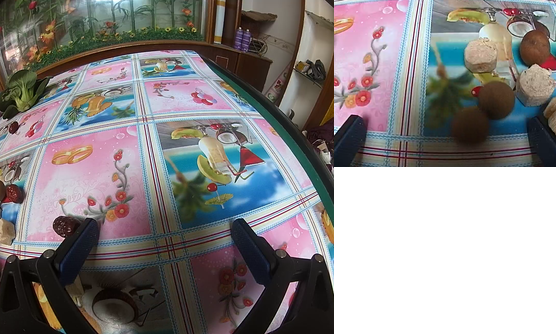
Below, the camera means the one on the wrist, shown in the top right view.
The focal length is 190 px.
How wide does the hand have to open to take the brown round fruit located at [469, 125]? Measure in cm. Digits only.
2.1

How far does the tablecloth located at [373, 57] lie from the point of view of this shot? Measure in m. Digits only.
0.141

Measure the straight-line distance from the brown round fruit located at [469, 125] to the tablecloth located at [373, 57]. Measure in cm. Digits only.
8.8

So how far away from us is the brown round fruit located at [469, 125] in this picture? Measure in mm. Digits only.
100

